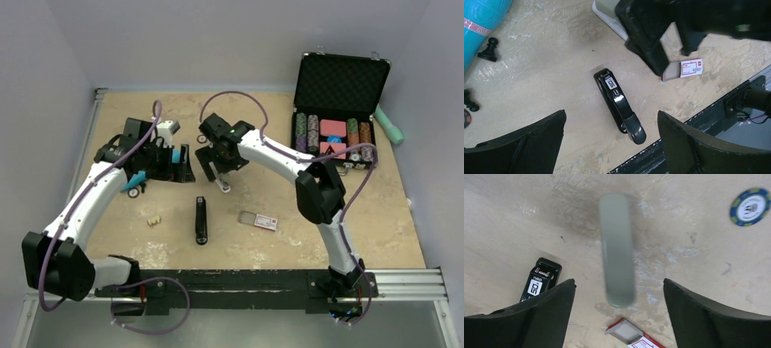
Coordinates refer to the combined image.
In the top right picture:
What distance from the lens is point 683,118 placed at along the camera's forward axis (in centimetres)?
42.3

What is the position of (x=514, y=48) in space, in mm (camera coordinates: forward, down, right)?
(233, -60, -159)

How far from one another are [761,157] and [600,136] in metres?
0.307

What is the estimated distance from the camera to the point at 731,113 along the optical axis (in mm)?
488

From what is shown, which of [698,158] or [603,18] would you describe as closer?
[698,158]

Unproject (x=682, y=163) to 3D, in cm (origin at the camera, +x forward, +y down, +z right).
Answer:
(9.2, 4.5, 3.7)

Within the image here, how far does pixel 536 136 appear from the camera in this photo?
93mm

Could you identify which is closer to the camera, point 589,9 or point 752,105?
point 589,9

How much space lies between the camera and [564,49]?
26.1 cm

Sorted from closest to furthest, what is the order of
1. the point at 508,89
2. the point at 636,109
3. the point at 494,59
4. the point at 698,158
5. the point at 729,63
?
the point at 698,158 < the point at 494,59 < the point at 508,89 < the point at 636,109 < the point at 729,63

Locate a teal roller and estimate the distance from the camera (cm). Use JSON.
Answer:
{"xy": [482, 21], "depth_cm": 18.2}

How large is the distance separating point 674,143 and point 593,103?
0.218 metres

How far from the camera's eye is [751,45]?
18.54 inches

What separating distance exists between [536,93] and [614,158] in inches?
8.74

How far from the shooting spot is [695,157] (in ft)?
0.254

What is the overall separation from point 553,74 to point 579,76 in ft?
0.142

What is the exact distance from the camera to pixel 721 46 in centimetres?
41.6

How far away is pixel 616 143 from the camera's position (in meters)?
0.350
